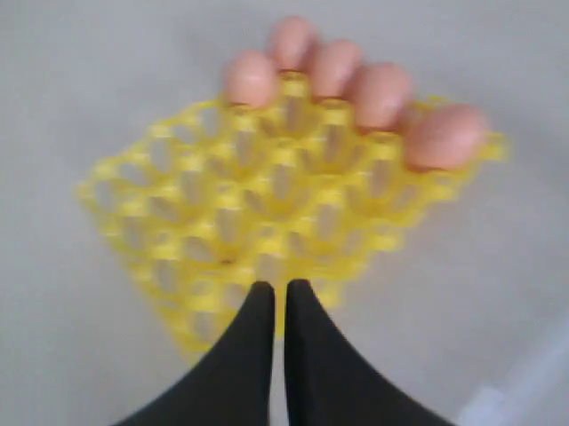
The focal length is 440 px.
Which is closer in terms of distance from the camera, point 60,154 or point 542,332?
point 542,332

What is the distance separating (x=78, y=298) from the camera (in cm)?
31.9

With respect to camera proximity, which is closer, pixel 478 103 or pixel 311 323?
pixel 311 323

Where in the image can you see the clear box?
[520, 390]

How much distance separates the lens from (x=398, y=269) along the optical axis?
0.947ft

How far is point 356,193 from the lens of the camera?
0.964ft

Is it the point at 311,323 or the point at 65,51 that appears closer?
the point at 311,323

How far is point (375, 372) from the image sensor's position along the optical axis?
0.077 meters

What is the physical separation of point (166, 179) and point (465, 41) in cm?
29.0

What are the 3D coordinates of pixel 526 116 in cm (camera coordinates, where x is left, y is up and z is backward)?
(-18.8, 6.1, -34.1)

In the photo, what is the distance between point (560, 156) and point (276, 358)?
0.801ft

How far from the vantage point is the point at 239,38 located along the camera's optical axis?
46.0 cm

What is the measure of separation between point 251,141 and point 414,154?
0.400 ft

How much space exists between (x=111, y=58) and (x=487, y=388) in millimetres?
460

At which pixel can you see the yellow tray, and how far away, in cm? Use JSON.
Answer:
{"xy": [116, 190], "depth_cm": 36.1}

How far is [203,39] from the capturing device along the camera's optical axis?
1.544ft

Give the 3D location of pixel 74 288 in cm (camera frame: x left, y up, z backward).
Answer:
(15.3, -6.9, -32.4)

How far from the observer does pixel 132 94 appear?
17.36 inches

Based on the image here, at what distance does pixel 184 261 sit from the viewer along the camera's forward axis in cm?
29.4
